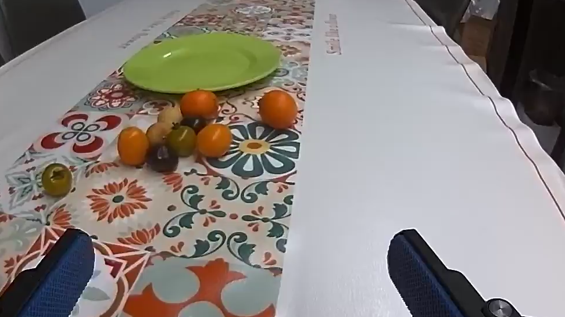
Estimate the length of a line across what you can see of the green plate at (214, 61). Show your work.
Actual size: about 22.2 cm
Edge pixels: (122, 68), (279, 57)
Apparent size = sqrt((279 - 122)^2 + (68 - 57)^2) = 157 px
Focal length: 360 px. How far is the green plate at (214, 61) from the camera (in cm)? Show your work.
Distance = focal length * actual size / apparent size = 360 * 22.2 / 157 = 50.9 cm
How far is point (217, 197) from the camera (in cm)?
28.6
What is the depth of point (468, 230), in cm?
23.4
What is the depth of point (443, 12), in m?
0.731
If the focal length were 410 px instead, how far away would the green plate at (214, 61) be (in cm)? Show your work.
Distance = focal length * actual size / apparent size = 410 * 22.2 / 157 = 58.0 cm
